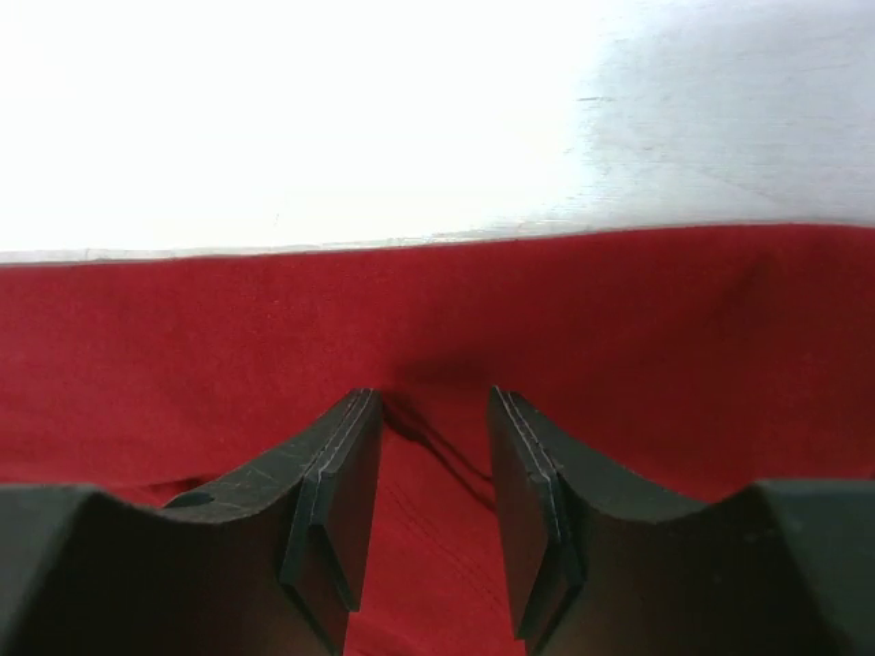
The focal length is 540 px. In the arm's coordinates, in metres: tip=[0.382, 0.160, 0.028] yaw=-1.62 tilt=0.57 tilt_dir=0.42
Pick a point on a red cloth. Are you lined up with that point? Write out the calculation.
Red cloth: at (706, 354)
Going straight down, the gripper lands at: (428, 386)
Offset right in the picture ≈ 0.069 m
Offset up in the picture ≈ 0.018 m
Picture right, in the arm's axes = (cos(yaw), sin(yaw)) = (cos(-1.62), sin(-1.62)) = (-0.049, -0.999)
Picture up, in the arm's axes = (-sin(yaw), cos(yaw)) = (0.999, -0.049)
Move = offset right × picture right + offset up × picture up = 0.069 × (-0.049, -0.999) + 0.018 × (0.999, -0.049) = (0.015, -0.070) m
New position = tip + move = (0.382, 0.160) + (0.015, -0.070) = (0.397, 0.090) m
Distance to move = √(0.015² + (-0.070)²) = 0.072 m
Lined up (within 0.02 m)? 0.072 ≥ 0.02, so no
